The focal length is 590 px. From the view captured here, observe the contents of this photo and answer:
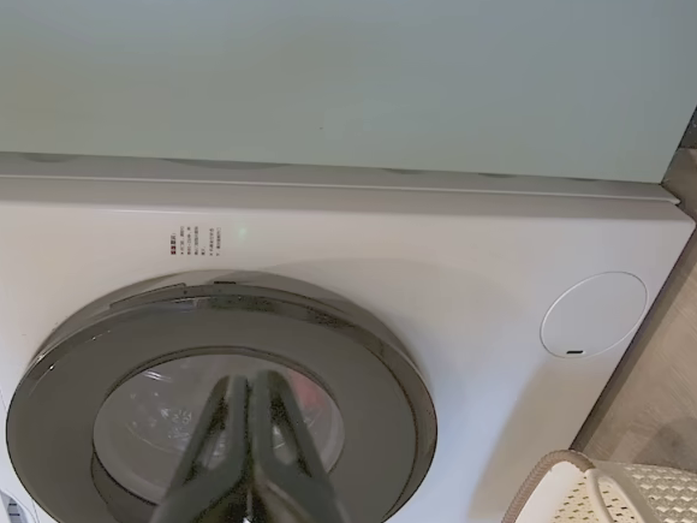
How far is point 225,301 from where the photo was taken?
52.1 centimetres

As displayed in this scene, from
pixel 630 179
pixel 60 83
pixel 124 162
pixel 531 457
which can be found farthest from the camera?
pixel 531 457

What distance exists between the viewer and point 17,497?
66.0 centimetres

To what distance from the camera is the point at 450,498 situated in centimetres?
82.2

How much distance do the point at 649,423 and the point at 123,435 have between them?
0.606 metres

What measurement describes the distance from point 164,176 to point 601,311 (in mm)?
478

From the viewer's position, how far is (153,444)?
678 millimetres

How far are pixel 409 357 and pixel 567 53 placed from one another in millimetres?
305

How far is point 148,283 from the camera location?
0.529 meters

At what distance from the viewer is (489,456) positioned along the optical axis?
78.2cm

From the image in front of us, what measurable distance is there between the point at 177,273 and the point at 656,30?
0.446 metres

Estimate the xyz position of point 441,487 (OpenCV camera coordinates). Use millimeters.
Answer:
(124, 305, 804)

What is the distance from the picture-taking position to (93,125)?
1.478ft

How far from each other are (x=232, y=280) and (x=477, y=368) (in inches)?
11.95

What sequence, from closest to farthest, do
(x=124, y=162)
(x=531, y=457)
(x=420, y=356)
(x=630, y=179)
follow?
(x=124, y=162) → (x=630, y=179) → (x=420, y=356) → (x=531, y=457)

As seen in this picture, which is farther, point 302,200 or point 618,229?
point 618,229

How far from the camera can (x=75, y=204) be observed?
47.3cm

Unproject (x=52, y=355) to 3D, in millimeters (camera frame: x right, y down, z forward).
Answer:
(-288, 91, 530)

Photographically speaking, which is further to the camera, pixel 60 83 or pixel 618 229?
pixel 618 229

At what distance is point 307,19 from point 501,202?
0.248m

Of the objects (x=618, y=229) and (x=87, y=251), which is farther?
(x=618, y=229)

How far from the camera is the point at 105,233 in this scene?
0.492m

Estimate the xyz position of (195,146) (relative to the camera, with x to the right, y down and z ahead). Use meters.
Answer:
(-0.127, -0.096, 0.477)
